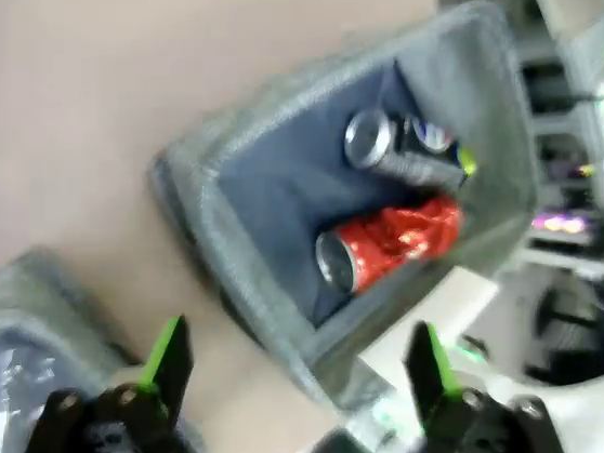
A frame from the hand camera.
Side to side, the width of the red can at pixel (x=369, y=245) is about 4.6cm.
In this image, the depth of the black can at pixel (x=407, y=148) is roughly 29.4cm.
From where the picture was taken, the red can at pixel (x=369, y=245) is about 28.3cm away.
